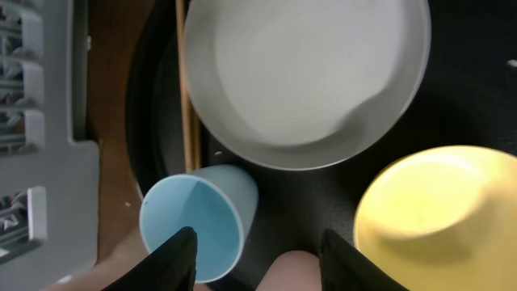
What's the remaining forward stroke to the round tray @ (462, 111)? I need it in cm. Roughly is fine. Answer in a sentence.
The axial distance from the jaws to the round tray @ (462, 111) is 12 centimeters.
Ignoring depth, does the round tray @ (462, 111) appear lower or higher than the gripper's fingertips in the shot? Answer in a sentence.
In the shot, the round tray @ (462, 111) appears higher than the gripper's fingertips.
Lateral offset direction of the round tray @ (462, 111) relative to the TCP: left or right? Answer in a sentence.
The round tray @ (462, 111) is positioned to the gripper's right.
